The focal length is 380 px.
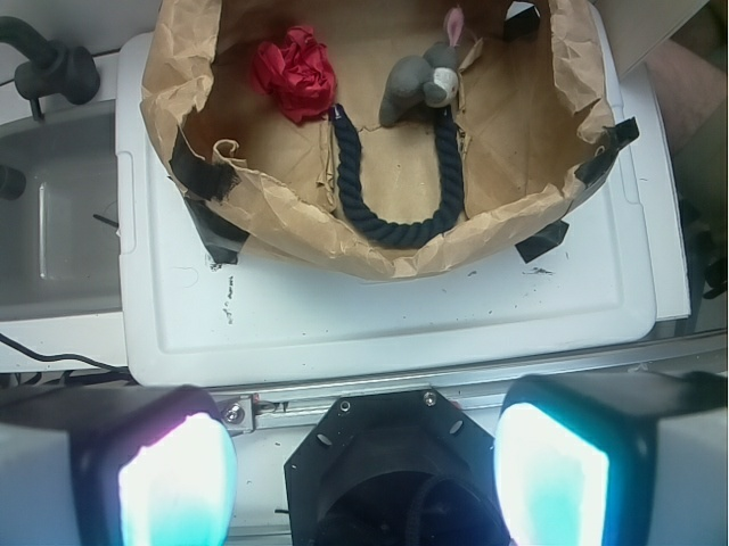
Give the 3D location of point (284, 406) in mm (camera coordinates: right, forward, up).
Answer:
(-46, 278, -96)

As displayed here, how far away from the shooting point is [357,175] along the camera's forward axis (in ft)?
0.92

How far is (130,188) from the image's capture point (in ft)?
0.98

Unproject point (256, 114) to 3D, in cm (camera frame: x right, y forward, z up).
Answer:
(-7.1, 29.3, 13.0)

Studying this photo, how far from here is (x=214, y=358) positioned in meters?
0.29

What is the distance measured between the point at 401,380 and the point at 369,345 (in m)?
0.04

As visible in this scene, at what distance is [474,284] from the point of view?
0.932 ft

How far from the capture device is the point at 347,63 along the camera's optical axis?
0.968ft

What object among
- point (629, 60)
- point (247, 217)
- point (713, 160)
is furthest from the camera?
point (713, 160)

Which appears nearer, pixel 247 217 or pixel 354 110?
pixel 247 217

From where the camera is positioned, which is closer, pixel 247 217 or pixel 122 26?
pixel 247 217

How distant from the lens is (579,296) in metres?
0.28

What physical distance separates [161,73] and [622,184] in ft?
1.10

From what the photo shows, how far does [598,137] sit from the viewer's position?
16.9cm

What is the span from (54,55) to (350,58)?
24.0 cm

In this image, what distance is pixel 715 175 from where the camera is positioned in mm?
380

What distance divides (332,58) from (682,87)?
1.251 ft

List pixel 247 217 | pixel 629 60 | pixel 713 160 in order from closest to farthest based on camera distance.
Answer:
1. pixel 247 217
2. pixel 629 60
3. pixel 713 160

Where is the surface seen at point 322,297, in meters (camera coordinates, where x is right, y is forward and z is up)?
(-0.018, 0.286, -0.014)

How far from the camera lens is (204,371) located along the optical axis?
0.29 metres

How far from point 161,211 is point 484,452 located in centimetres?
29.8

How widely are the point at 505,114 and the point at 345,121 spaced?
12.6 cm

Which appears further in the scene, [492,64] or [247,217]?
[492,64]
